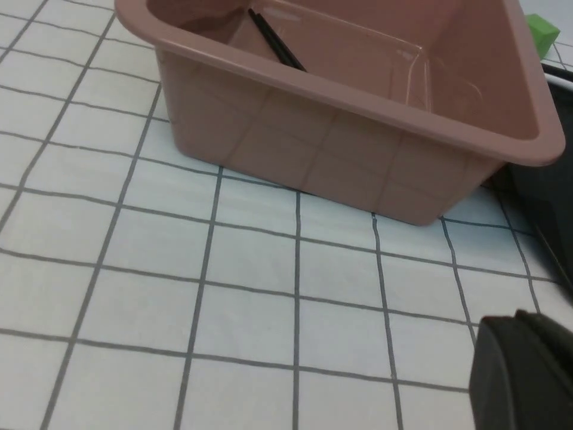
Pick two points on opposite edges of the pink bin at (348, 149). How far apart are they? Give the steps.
Real size ~ 20.8 cm
Edges: (168, 112), (557, 112)
Apparent size = 557 - 168 = 389 px
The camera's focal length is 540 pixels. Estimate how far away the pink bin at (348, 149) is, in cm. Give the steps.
Distance from the camera = focal length * real size / apparent size = 540 * 20.8 / 389 = 28.9 cm
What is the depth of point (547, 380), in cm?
9.1
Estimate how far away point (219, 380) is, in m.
0.231
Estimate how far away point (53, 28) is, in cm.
37.9
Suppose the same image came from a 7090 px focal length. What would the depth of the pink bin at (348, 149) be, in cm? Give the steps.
Distance from the camera = focal length * real size / apparent size = 7090 * 20.8 / 389 = 379.1 cm
